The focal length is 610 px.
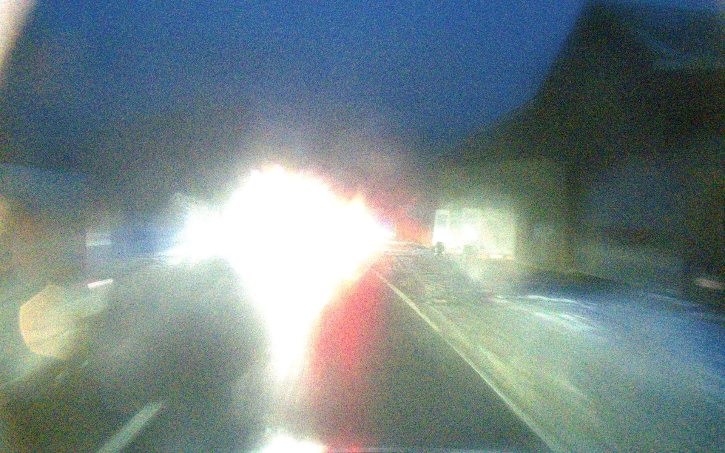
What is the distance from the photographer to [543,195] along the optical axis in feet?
81.8

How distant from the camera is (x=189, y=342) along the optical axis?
789 centimetres

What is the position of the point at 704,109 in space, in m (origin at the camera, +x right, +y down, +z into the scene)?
(8.62, -2.79, 15.67)

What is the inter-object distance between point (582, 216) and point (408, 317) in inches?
589

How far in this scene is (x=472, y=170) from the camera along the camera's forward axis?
3379cm

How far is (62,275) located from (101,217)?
3.49 feet

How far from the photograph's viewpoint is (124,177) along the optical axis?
6532mm

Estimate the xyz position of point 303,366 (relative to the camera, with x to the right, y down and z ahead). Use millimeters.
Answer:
(-712, 1502, 6687)

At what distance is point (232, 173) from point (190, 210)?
16.0 ft

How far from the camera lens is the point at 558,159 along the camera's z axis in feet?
77.8

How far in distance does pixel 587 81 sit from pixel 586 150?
7.56 feet

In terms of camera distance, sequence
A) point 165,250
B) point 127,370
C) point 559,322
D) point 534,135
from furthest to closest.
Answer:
point 165,250 > point 534,135 > point 559,322 > point 127,370

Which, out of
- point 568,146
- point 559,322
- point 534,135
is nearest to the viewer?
point 559,322

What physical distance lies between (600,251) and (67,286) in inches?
762

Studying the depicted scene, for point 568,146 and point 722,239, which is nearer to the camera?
point 722,239

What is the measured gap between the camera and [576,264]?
2313cm

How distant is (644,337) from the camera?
7457 millimetres

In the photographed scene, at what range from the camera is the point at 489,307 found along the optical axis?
10.7m

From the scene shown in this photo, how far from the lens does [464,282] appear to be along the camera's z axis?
625 inches

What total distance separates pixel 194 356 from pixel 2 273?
117 inches

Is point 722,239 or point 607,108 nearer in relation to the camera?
point 722,239

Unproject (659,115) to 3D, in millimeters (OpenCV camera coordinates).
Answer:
(8432, -2959, 17672)

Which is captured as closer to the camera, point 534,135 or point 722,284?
point 722,284
